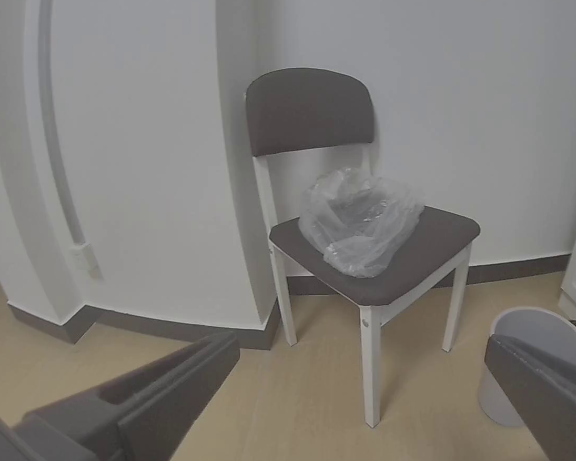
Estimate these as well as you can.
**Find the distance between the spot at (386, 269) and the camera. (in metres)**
0.430 m

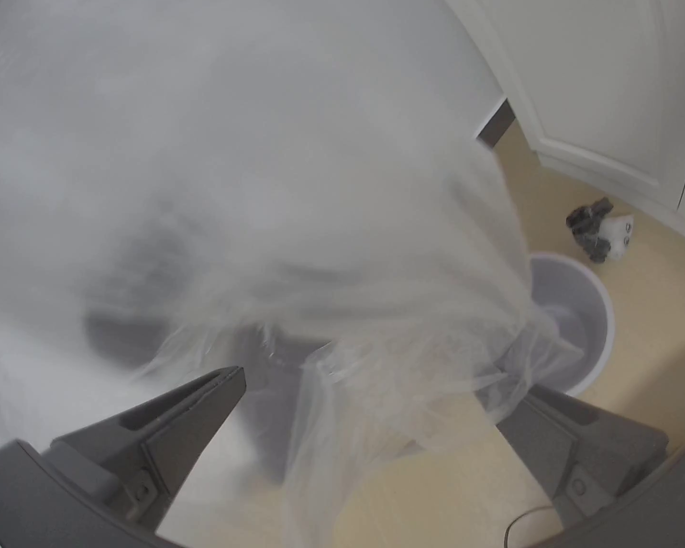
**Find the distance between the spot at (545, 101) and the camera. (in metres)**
0.317 m

